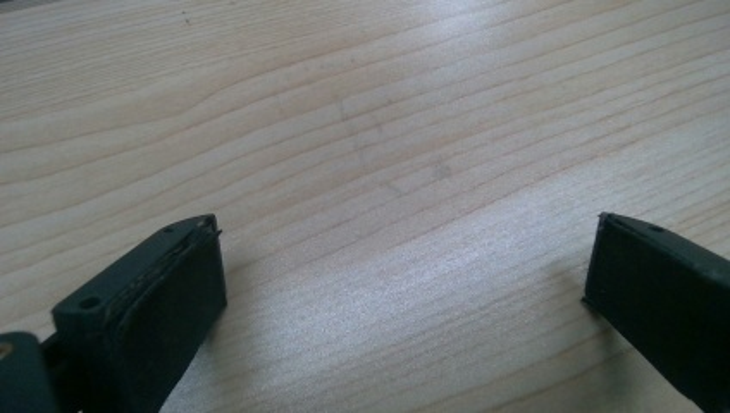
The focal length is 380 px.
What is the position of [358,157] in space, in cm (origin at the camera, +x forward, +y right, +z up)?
(11.7, -0.2, 1.5)

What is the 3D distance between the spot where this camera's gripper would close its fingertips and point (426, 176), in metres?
0.019

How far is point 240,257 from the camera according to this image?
0.104 m

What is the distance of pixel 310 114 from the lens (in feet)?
0.410

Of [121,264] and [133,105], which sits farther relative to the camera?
[133,105]

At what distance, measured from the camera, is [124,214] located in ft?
0.362

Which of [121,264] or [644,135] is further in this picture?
[644,135]

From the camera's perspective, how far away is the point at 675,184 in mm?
111

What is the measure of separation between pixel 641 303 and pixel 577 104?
0.076 metres

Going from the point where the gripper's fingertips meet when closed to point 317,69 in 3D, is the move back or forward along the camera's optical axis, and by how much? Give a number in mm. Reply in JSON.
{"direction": "forward", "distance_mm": 20}

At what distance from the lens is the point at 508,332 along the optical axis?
0.308 feet

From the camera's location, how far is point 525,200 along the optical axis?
0.110m

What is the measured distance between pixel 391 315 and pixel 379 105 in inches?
2.72

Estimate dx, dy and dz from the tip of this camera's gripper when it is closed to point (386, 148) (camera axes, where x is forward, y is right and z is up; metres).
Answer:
(0.005, -0.003, 0.026)

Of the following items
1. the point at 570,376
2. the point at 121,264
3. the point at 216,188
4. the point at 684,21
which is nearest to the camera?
the point at 121,264

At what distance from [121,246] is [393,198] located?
7.9 centimetres

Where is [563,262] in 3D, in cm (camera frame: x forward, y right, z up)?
(10.1, 5.4, -1.5)

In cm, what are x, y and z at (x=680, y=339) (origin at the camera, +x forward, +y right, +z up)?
(6.6, 5.6, -2.4)

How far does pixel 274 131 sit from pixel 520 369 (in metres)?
0.098

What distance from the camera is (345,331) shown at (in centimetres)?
9.5

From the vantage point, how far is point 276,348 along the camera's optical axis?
3.68 inches

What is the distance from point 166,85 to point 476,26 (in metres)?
0.116

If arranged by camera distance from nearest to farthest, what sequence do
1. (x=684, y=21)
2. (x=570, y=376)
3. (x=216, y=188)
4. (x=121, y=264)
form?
(x=121, y=264)
(x=570, y=376)
(x=216, y=188)
(x=684, y=21)

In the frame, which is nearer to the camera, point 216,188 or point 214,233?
point 214,233

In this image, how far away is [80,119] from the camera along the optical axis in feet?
0.413

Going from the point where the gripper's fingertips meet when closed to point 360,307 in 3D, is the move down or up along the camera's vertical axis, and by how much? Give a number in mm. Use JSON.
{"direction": "down", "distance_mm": 19}

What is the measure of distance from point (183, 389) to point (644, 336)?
102mm
